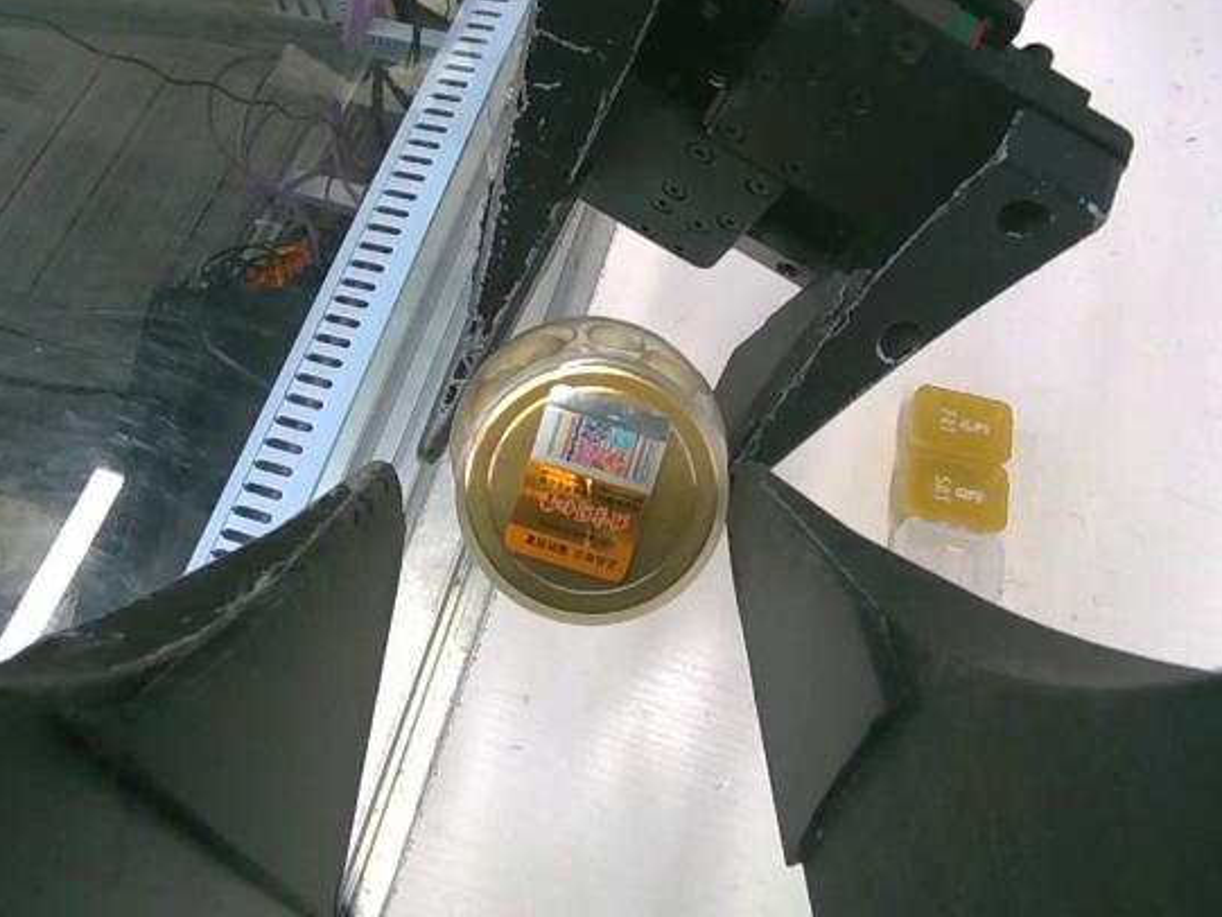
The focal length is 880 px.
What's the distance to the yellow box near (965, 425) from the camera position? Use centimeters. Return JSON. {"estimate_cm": 36.1}
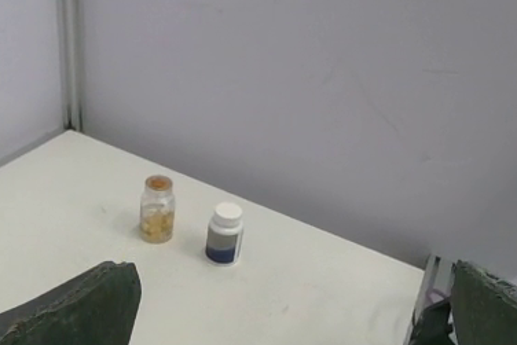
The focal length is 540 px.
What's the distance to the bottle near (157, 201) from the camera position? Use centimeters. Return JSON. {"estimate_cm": 77.6}
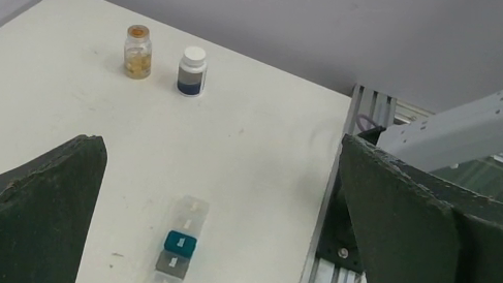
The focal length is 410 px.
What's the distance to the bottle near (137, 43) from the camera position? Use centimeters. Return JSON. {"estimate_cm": 72.4}
